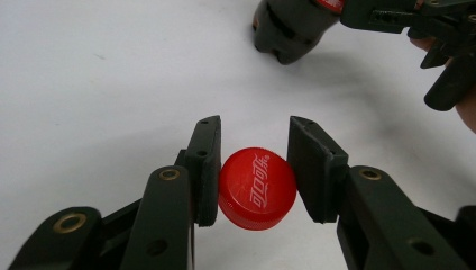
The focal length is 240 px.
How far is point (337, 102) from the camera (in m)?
0.245
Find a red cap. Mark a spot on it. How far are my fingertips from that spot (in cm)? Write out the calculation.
Where the fingertips would meet: at (258, 151), depth ~ 11.4 cm
Red cap: at (256, 198), depth ~ 8.6 cm
Ahead = object depth - fingertip depth = 8.6 - 11.4 = -2.8 cm
Right of the fingertips ~ -0.3 cm
Down from the fingertips ~ 1.5 cm
Total distance = sqrt(ahead**2 + right**2 + down**2) = sqrt((-2.8)**2 + (-0.3)**2 + 1.5**2) = 3.2 cm
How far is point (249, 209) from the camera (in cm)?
8.3
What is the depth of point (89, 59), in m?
0.151
